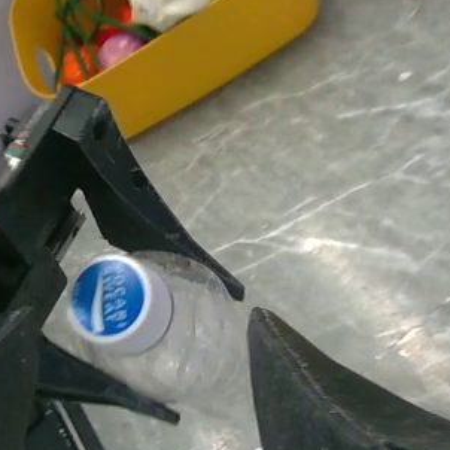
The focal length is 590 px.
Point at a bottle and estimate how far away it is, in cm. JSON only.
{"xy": [155, 319], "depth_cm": 18.8}
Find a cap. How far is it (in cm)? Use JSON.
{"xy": [122, 304], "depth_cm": 18.7}
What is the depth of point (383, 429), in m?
0.073
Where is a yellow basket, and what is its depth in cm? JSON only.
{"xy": [271, 6], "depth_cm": 54.3}
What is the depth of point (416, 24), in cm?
55.3
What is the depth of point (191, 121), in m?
0.632
